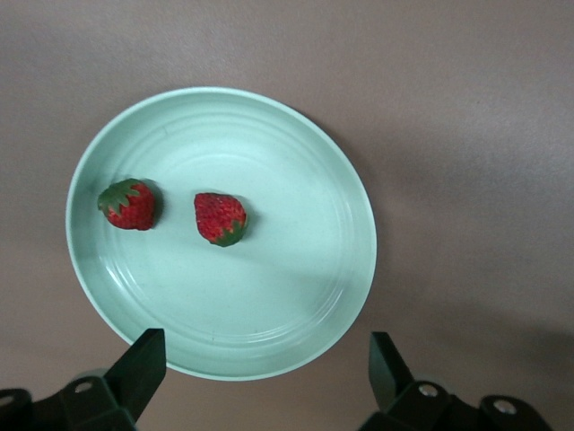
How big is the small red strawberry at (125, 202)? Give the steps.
Real size ≈ 3.1 cm
Opposite edges: (123, 228), (128, 179)
Size in pixels = √((128 - 123)² + (228 - 179)²) = 49 px
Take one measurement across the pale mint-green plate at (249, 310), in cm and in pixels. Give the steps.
Real size ≈ 19.5 cm
Opposite edges: (85, 151), (358, 313)
Size in pixels = √((358 - 85)² + (313 - 151)²) = 317 px
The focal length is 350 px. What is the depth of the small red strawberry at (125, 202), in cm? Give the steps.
Depth = focal length × real size / size in pixels = 350 × 3.1 / 49 = 22.1 cm
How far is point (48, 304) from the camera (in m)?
0.272
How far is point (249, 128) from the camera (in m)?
0.214
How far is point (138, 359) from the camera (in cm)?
12.5
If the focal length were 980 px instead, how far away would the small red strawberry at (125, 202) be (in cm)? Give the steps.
Depth = focal length × real size / size in pixels = 980 × 3.1 / 49 = 62.0 cm
